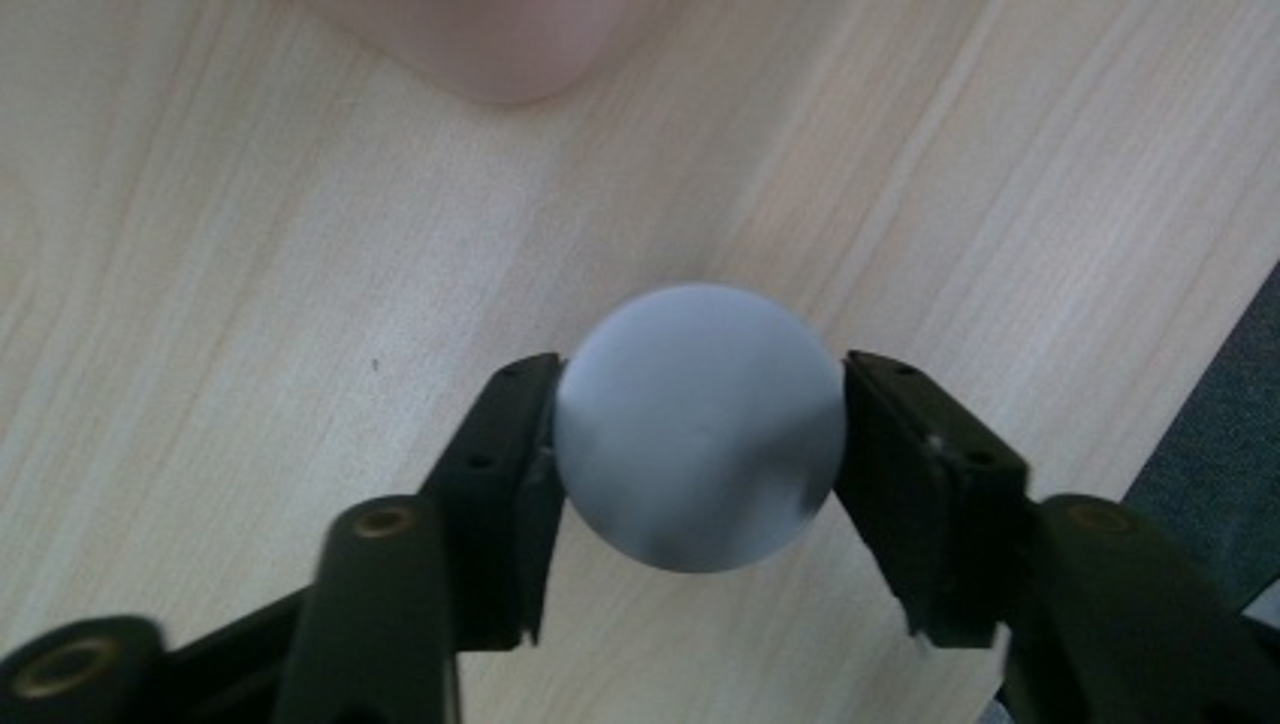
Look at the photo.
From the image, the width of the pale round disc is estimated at 39 mm.
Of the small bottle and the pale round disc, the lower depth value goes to the pale round disc.
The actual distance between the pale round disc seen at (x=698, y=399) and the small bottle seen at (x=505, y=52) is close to 90 mm.
